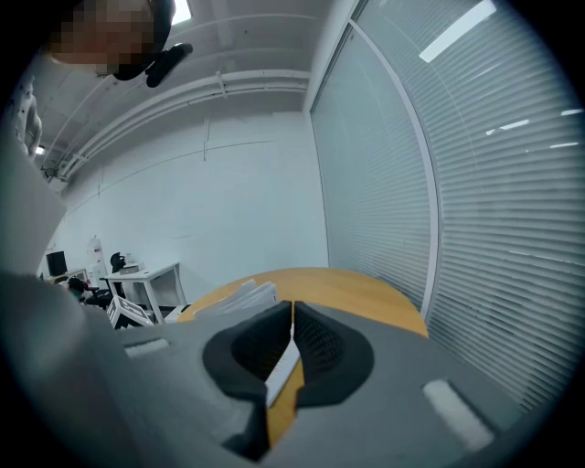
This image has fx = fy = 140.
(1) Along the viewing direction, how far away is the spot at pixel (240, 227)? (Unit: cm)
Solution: 165.3 centimeters
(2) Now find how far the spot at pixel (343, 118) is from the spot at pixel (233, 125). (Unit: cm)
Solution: 158.3 centimeters
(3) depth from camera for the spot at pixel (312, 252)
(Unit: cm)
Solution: 168.6 centimeters
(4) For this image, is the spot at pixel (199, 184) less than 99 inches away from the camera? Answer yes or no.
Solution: Yes
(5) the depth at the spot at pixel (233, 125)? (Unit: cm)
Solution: 158.4 centimeters
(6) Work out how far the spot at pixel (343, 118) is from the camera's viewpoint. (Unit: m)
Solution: 0.861 meters
